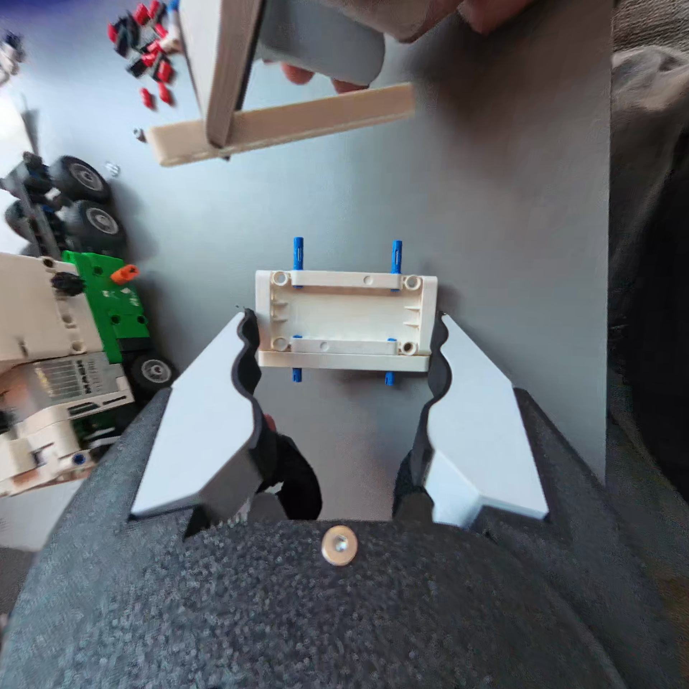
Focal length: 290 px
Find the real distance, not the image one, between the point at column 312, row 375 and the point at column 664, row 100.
352 mm.
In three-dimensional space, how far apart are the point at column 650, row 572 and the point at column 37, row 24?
671 mm.
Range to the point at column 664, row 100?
230 mm.
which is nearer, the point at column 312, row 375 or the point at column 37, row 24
The point at column 312, row 375.
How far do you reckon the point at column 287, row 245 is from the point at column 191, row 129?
94 mm.
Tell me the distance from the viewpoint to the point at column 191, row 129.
79 mm.
